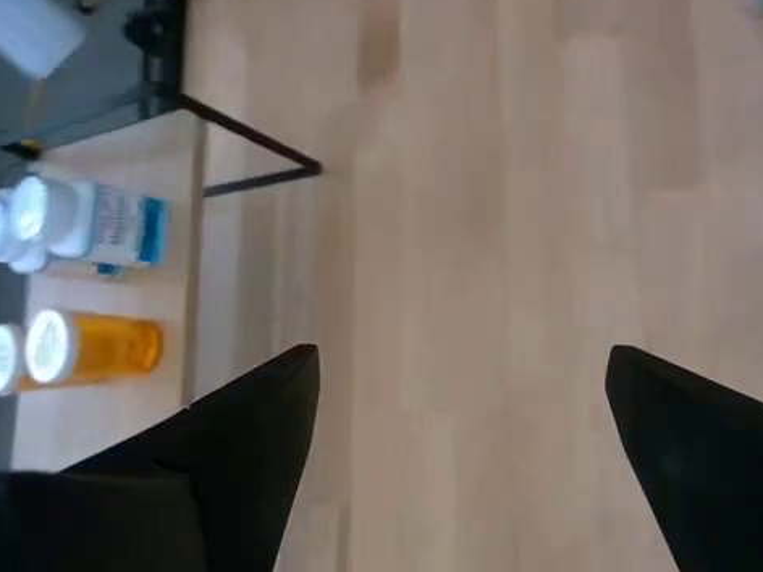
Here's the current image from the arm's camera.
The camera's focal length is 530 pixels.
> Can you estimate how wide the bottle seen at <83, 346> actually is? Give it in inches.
1.7 inches
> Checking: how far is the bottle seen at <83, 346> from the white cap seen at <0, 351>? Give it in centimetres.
7.2 centimetres
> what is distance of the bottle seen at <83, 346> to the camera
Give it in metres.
0.311 metres
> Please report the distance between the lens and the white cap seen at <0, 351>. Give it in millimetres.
333 millimetres
